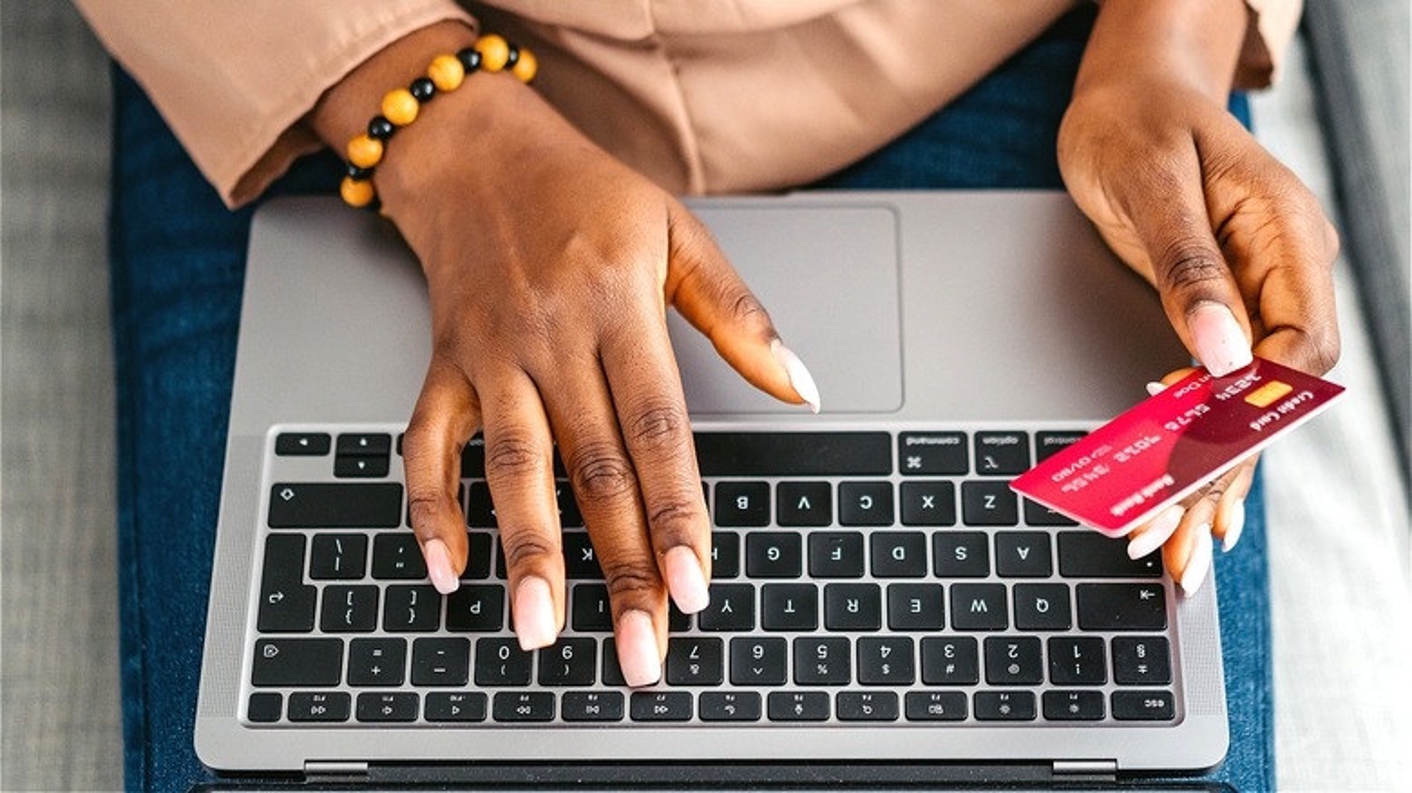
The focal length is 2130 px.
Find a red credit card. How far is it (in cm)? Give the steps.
Location: (1173, 442)
Opposite edges: (1036, 500), (1326, 381)
Apparent size = √((1326 - 1036)² + (500 - 381)²) = 313 px
Real size ≈ 8.3 cm
Distance from the camera = focal length × real size / apparent size = 2130 × 8.3 / 313 = 56.5 cm
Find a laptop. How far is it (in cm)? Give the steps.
Location: (797, 511)
Opposite edges: (218, 554), (1210, 583)
Apparent size = √((1210 - 218)² + (583 - 554)²) = 992 px
Real size ≈ 29.3 cm
Distance from the camera = focal length × real size / apparent size = 2130 × 29.3 / 992 = 62.9 cm
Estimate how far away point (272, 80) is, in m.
0.670
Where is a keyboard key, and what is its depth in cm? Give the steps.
Location: (793, 453)
Opposite edges: (697, 453), (891, 455)
Apparent size = √((891 - 697)² + (455 - 453)²) = 194 px
Real size ≈ 5.8 cm
Distance from the camera = focal length × real size / apparent size = 2130 × 5.8 / 194 = 63.7 cm
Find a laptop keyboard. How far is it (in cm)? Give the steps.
Location: (773, 625)
Opposite edges: (259, 596), (1172, 596)
Apparent size = 1172 - 259 = 913 px
Real size ≈ 26.7 cm
Distance from the camera = focal length × real size / apparent size = 2130 × 26.7 / 913 = 62.3 cm
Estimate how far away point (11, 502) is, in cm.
71.8
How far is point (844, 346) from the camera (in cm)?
66.1
